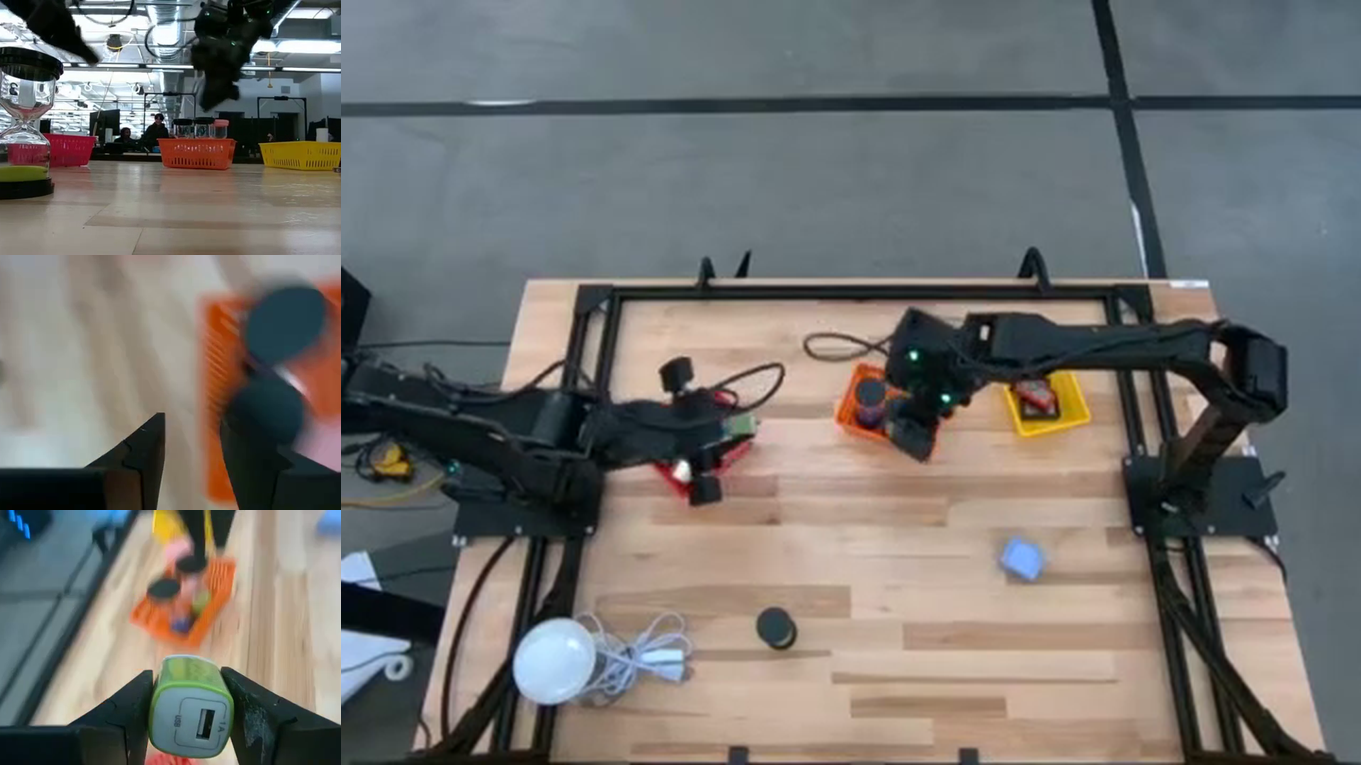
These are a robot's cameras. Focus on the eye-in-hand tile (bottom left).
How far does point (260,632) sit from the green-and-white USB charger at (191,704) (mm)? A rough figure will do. 282 mm.
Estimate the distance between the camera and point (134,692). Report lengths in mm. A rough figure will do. 79 mm.
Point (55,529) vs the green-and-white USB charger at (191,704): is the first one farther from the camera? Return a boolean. True
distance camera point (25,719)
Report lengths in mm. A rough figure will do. 365 mm.
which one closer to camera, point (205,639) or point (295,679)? Point (295,679).
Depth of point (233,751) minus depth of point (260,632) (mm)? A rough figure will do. -73 mm.
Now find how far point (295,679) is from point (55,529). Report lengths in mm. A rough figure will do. 3629 mm.
